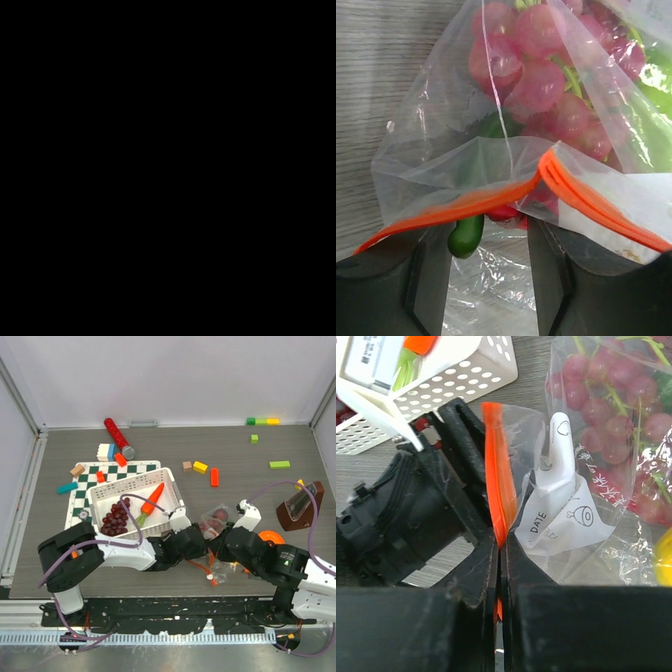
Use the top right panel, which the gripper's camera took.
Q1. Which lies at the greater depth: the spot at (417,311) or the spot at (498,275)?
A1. The spot at (498,275)

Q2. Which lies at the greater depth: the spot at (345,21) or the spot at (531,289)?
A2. The spot at (531,289)

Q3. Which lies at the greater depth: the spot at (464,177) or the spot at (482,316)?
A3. The spot at (482,316)

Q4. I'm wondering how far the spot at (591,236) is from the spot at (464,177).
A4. About 2.2 inches

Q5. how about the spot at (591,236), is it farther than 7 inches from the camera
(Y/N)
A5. N

